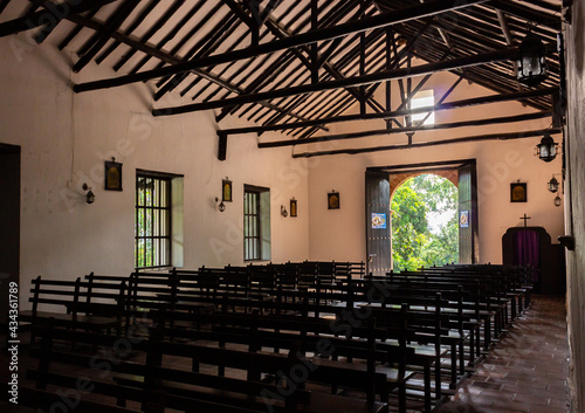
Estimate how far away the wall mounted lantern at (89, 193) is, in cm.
755.5
